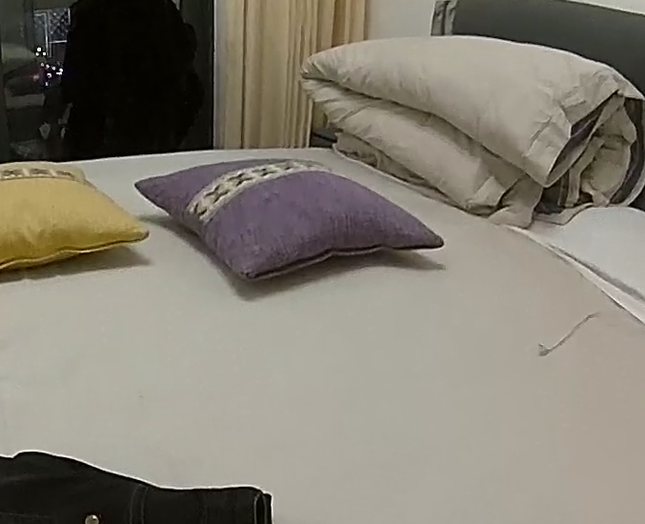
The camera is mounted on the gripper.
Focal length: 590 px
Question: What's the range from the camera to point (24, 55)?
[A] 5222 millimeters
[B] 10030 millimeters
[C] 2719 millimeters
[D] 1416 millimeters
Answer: [C]

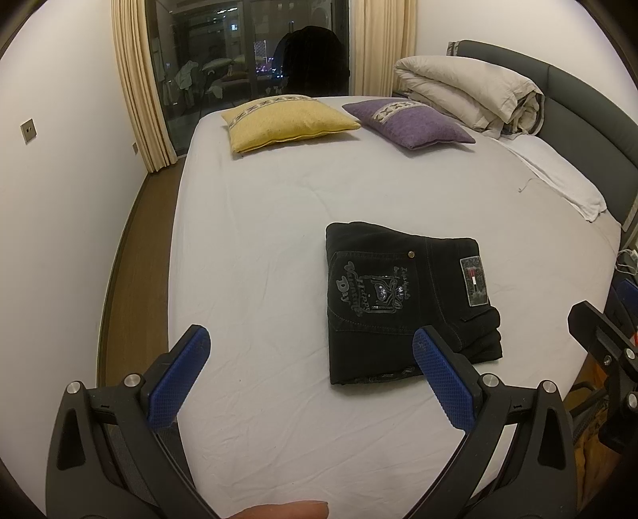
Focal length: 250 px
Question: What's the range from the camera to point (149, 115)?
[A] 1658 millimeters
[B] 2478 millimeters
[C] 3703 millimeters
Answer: [A]

